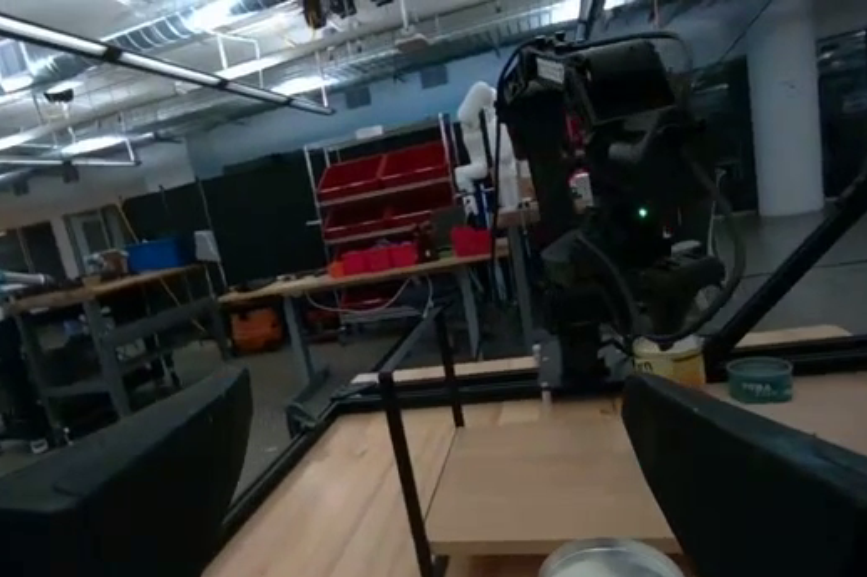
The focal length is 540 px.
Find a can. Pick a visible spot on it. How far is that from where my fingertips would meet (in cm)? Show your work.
Where the fingertips would meet: pixel (452, 400), depth ≈ 11.0 cm
Can: pixel (596, 569), depth ≈ 27.2 cm
Forward = object depth - fingertip depth = 27.2 - 11.0 = 16.2 cm
Right of the fingertips ≈ 8.8 cm
Down from the fingertips ≈ 11.4 cm
Straight-line distance = sqrt(forward^2 + right^2 + down^2) = sqrt(16.2^2 + 8.8^2 + 11.4^2) = 21.7 cm
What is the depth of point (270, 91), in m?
4.854
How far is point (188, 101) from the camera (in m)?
4.848
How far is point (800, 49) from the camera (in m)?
3.989
